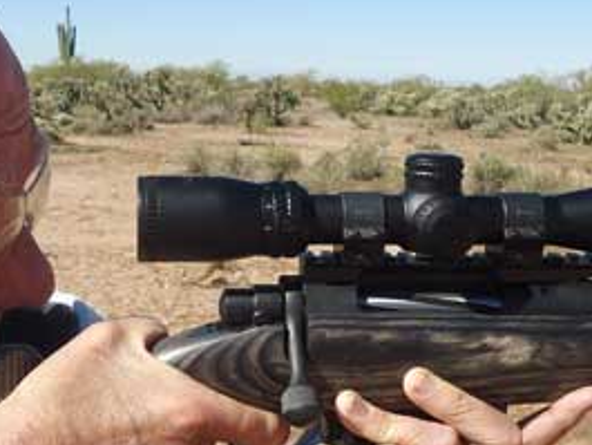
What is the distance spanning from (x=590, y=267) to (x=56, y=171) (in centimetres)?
1488

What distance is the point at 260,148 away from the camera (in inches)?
822

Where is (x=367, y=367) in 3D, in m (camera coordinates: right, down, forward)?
(0.11, 0.23, 1.77)

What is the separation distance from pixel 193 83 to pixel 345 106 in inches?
227

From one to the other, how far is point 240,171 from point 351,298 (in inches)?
574

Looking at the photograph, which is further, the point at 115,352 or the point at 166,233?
the point at 166,233

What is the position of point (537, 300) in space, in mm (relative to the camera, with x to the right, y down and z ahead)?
(408, 134, 1903)

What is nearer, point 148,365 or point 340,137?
point 148,365

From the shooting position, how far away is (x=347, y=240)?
71.9 inches

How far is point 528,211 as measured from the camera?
1.89 m

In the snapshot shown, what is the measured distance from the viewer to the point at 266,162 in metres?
17.2

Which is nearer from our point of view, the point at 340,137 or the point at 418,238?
the point at 418,238

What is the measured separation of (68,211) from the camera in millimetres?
12643

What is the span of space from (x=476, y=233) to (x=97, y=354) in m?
0.70

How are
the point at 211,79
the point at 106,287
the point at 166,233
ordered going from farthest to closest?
the point at 211,79, the point at 106,287, the point at 166,233

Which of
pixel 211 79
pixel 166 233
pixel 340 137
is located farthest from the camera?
pixel 211 79

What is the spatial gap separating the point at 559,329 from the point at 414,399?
0.31 m

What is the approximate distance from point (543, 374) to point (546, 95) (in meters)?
37.2

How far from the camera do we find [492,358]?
71.5 inches

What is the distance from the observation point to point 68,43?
4480 cm

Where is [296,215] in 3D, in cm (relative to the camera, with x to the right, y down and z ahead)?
(0, -1, 182)

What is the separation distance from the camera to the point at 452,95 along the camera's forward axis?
42017 millimetres

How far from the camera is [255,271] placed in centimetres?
955
